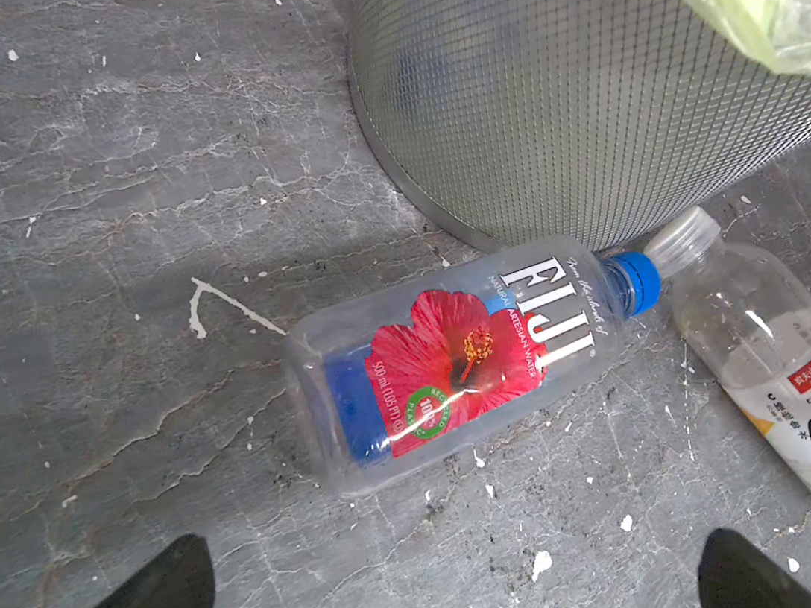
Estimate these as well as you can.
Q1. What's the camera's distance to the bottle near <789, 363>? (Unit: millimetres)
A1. 265 millimetres.

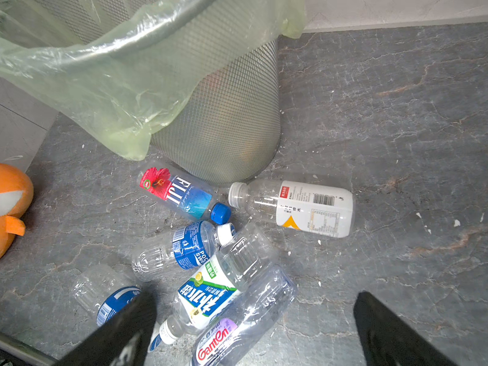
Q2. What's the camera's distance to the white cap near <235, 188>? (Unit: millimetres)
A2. 340 millimetres.

